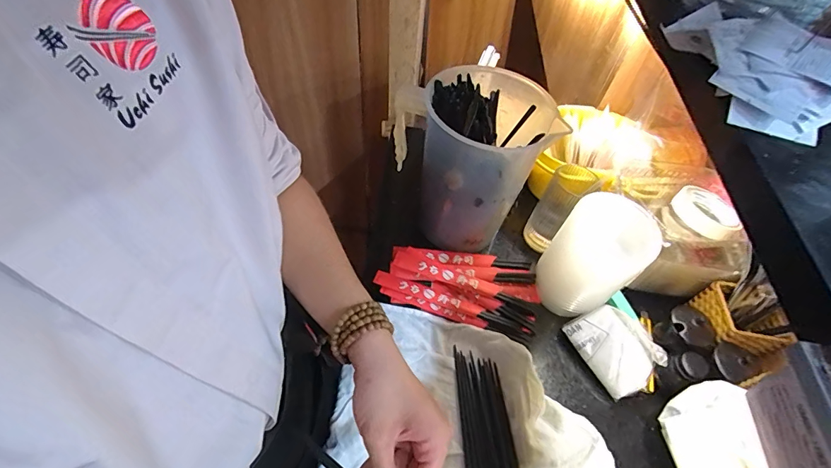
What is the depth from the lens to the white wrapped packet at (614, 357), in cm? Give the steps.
Opposite edges: (585, 314), (643, 390)
Physical size across the view ≈ 13.0 cm
Size in pixels = sqrt((643 - 585)^2 + (390 - 314)^2) = 96 px
Focal length ≈ 420 px
Distance from the camera = focal length * physical size / size in pixels = 420 * 13.0 / 96 = 56.9 cm
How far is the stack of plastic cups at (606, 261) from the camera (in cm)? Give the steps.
Opposite edges: (635, 201), (557, 315)
Physical size across the view ≈ 18.7 cm
Size in pixels = sqrt((635 - 557)^2 + (315 - 201)^2) = 138 px
Distance from the camera = focal length * physical size / size in pixels = 420 * 18.7 / 138 = 56.9 cm
